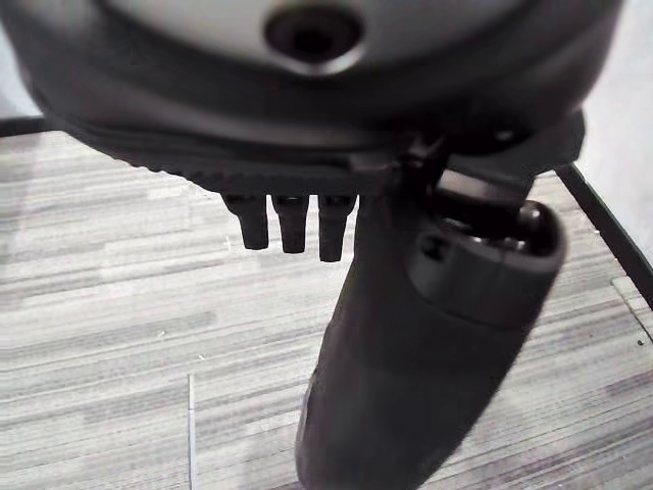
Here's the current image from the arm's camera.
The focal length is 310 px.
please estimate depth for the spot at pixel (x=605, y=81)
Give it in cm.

78.1 cm

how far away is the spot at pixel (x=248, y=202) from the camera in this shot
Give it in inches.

4.1 in

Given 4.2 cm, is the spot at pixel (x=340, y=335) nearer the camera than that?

No

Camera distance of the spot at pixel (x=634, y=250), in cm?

77.9 cm

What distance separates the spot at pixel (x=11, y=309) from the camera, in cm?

65.2 cm

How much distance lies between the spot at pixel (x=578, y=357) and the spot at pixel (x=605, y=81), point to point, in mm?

700 mm

